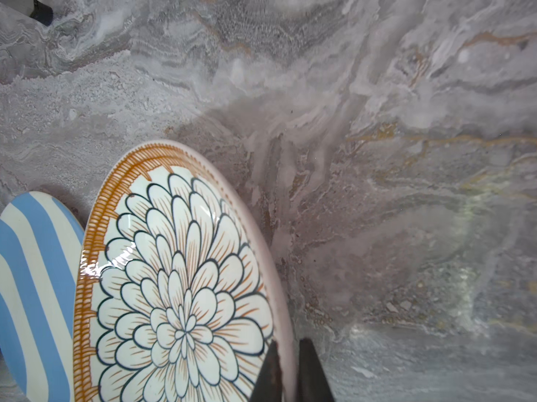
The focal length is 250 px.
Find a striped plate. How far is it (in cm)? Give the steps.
Pixel: (37, 236)
Edge pixels: (28, 398), (38, 192)
Size in the image = sqrt((38 - 28)**2 + (398 - 192)**2) = 206 px
Actual size ~ 20.2 cm
Depth = focal length * actual size / size in the image = 250 * 20.2 / 206 = 24.5 cm
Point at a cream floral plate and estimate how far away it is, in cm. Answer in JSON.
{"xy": [181, 309], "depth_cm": 16.8}
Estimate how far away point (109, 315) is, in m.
0.190
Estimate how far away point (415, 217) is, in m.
0.124
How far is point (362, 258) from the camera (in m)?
0.134
